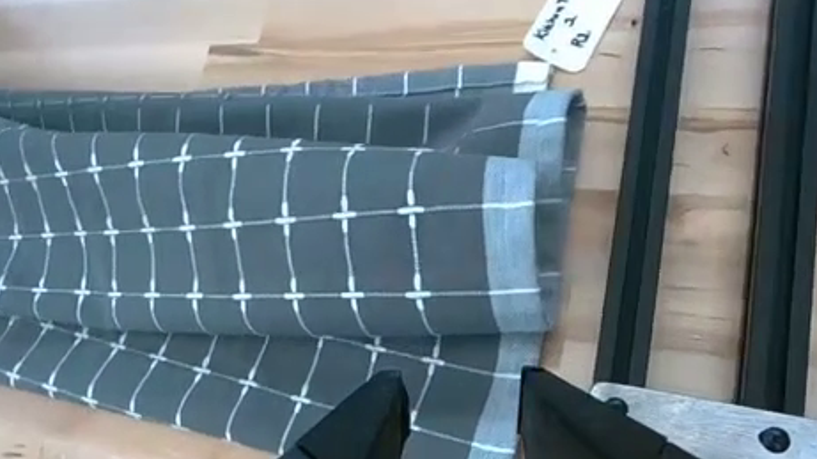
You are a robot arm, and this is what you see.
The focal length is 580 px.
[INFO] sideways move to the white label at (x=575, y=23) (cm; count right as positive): 7.8
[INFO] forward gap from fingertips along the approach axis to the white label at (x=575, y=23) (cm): 23.5
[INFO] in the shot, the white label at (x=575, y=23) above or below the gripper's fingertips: above
